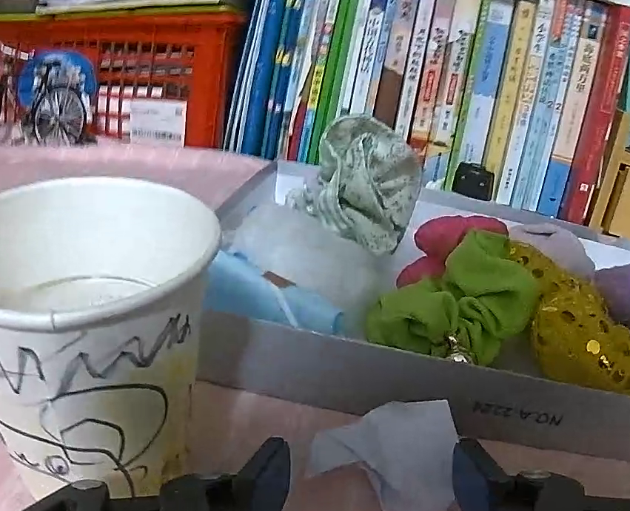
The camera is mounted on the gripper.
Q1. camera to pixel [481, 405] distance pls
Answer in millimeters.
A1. 196

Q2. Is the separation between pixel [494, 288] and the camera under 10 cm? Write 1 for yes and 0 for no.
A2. 0

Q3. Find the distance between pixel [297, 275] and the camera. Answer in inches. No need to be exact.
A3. 9

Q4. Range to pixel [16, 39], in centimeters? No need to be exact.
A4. 48

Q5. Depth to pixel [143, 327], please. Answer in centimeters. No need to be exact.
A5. 11

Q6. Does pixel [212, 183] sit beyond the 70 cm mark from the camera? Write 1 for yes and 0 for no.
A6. 0

